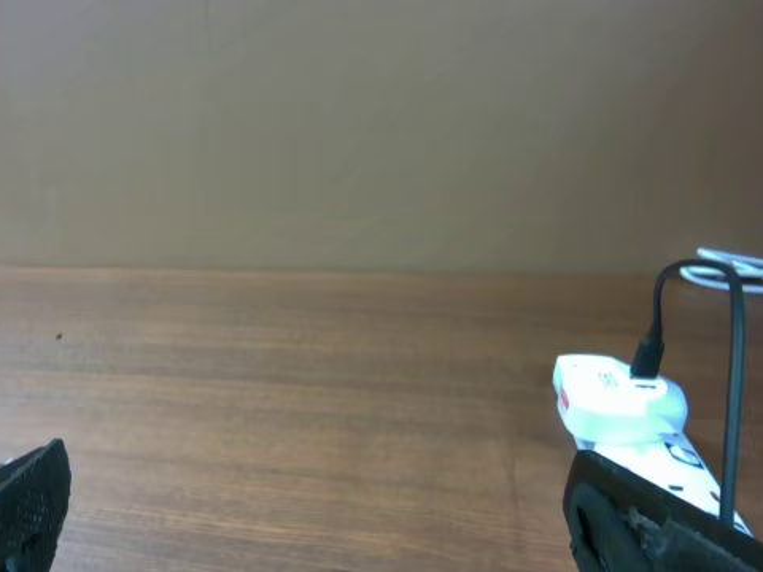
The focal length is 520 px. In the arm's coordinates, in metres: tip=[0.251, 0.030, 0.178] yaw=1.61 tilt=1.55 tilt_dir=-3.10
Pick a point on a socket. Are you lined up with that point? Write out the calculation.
Socket: at (617, 396)
Spot straight below the gripper: below the image
Error right in the image ≈ 0.182 m
Error up in the image ≈ 0.188 m
Image right, in the arm's axes = (cos(yaw), sin(yaw)) = (cos(1.61), sin(1.61)) = (-0.039, 0.999)
Image up, in the arm's axes = (-sin(yaw), cos(yaw)) = (-0.999, -0.039)
Move = error right × image right + error up × image up = 0.182 × (-0.039, 0.999) + 0.188 × (-0.999, -0.039) = (-0.195, 0.174) m
Target = tip + move = (0.251, 0.030) + (-0.195, 0.174) = (0.056, 0.204) m
Distance to move = √((-0.195)² + 0.174²) = 0.261 m
Lined up (within 0.02 m)? 0.261 ≥ 0.02, so no
